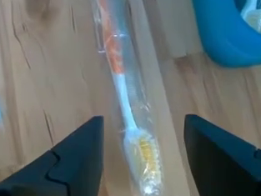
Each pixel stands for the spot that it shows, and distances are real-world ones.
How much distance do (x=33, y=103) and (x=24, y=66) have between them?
24 mm

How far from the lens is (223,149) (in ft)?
0.246

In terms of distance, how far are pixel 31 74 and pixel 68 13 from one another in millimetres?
45

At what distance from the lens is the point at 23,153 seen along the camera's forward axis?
0.490 ft

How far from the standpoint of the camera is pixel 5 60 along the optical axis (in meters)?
0.159

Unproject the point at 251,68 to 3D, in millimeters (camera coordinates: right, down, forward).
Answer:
(70, -17, 158)

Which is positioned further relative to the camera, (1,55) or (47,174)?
(1,55)

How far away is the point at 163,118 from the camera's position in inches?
5.99

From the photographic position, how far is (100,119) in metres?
0.101

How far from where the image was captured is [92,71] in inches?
6.17

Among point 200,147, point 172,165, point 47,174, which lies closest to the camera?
point 47,174

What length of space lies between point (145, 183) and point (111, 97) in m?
0.050

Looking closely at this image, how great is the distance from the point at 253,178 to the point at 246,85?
4.14 inches

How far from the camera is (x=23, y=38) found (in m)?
0.161

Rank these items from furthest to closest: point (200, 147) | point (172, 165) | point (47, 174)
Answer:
point (172, 165), point (200, 147), point (47, 174)

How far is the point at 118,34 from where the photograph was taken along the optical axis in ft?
0.526

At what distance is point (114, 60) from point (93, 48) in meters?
0.015

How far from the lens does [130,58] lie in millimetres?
158

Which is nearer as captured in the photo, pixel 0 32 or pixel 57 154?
pixel 57 154

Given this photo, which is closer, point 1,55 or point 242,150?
point 242,150

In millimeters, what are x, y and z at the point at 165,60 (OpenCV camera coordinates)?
(20, -22, 158)

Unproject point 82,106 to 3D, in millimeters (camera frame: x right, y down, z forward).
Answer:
(-27, 5, 153)

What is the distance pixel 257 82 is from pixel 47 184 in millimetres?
137
